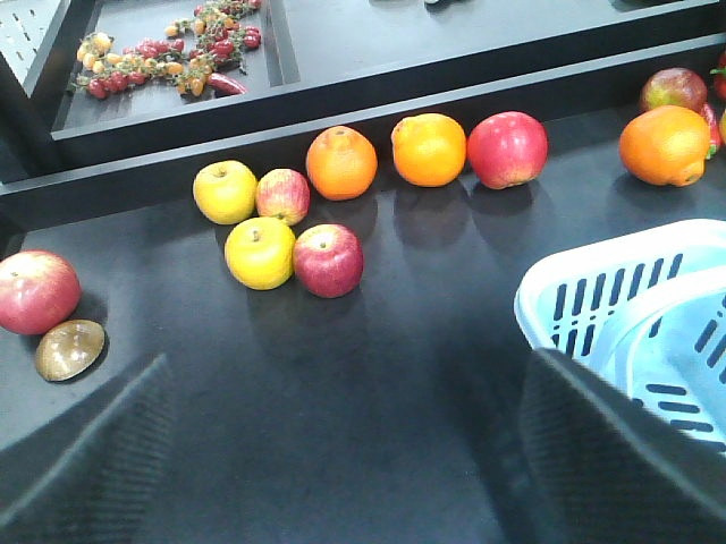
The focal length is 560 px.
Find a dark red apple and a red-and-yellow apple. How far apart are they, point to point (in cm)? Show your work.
Dark red apple: at (507, 146), depth ≈ 65.1 cm
Red-and-yellow apple: at (284, 192), depth ≈ 67.6 cm
Difference across the image ≈ 26.7 cm
Depth difference = 67.6 - 65.1 = 2.5 cm
Distance = sqrt(difference across the image^2 + depth difference^2) = sqrt(26.7^2 + 2.5^2) = 26.8 cm
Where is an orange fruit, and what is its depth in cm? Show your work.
Location: (666, 141)
Opposite edges: (664, 105), (664, 184)
Apparent size = 184 - 105 = 79 px
Actual size ≈ 8.8 cm
Distance from the camera = focal length * actual size / apparent size = 560 * 8.8 / 79 = 62.4 cm
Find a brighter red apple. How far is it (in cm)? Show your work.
Location: (329, 261)
Opposite edges: (328, 224), (328, 297)
Apparent size = 297 - 224 = 73 px
Actual size ≈ 7.8 cm
Distance from the camera = focal length * actual size / apparent size = 560 * 7.8 / 73 = 59.8 cm
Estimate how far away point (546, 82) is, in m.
0.747
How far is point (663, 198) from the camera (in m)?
0.661
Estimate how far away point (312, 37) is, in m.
1.059
